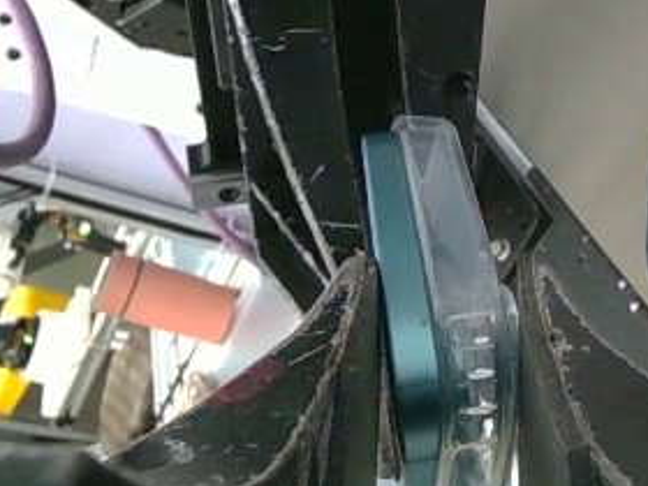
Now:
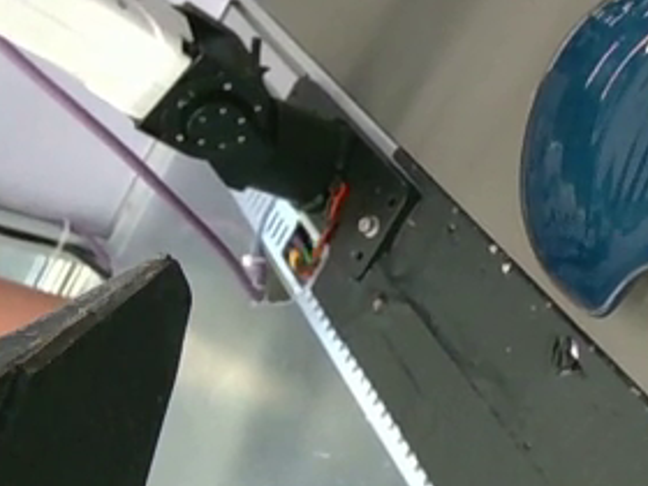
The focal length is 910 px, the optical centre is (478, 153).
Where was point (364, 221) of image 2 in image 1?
[495, 243]
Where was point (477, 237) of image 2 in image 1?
[607, 270]
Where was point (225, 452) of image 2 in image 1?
hidden
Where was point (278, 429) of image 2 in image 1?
hidden
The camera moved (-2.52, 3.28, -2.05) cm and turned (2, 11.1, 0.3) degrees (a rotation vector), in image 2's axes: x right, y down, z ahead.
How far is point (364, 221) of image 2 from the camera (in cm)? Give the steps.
In image 1: (495, 243)
Lens distortion: small
With the camera's turn undone = (495, 243) rotated by (-2, -11.1, -0.3) degrees = (317, 277)
Parallax in y = 277 - 221 = 56 px
Pixels from centre = 277 - 153 = 124 px
Depth = (focal length * move down - pixels from centre * move ahead) / parallax = (910 * 3.28 - 124 * (-2.05)) / 56 = (2984.8 - (-254.2)) / 56 = 3239 / 56 = 57.8 cm
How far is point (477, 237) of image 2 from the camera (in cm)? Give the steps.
In image 1: (607, 270)
Lens distortion: small
With the camera's turn undone = (607, 270) rotated by (-2, -11.1, -0.3) degrees = (431, 301)
Parallax in y = 301 - 237 = 64 px
Pixels from centre = 301 - 153 = 148 px
Depth = (focal length * move down - pixels from centre * move ahead) / parallax = (910 * 3.28 - 148 * (-2.05)) / 64 = (2984.8 - (-303.4)) / 64 = 3288.2 / 64 = 51.4 cm
